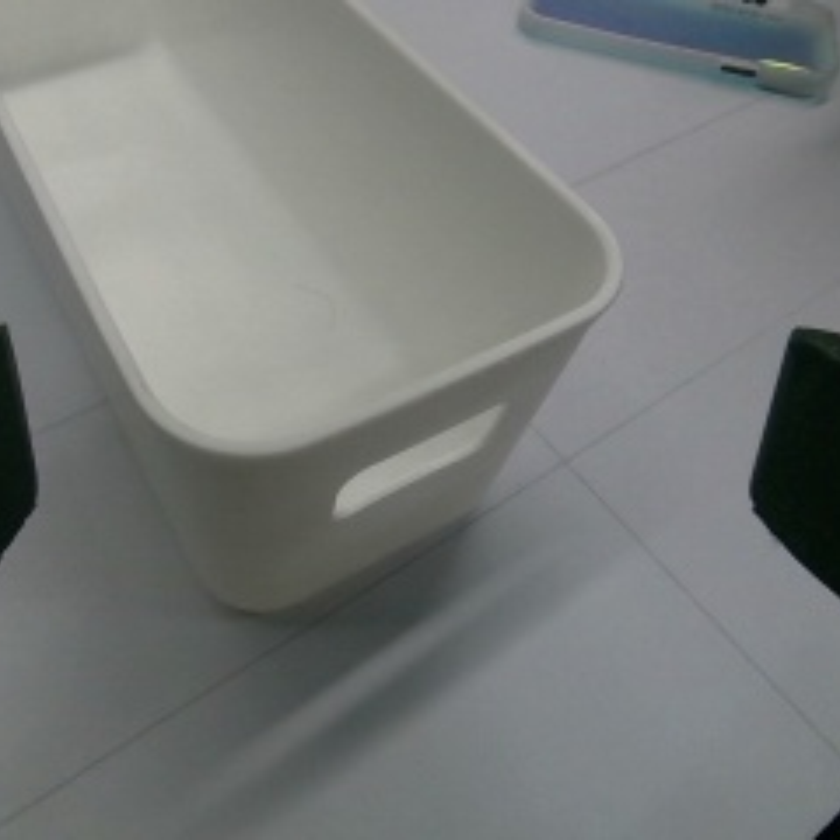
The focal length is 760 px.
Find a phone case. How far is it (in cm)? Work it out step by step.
Location: (684, 40)
Edge pixels: (586, 52), (838, 52)
Apparent size = 838 - 586 = 252 px
Physical size ≈ 12.5 cm
Distance = focal length · physical size / apparent size = 760 · 12.5 / 252 = 37.7 cm
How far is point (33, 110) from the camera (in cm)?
30.7
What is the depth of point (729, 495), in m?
0.229
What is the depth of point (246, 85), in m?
0.273
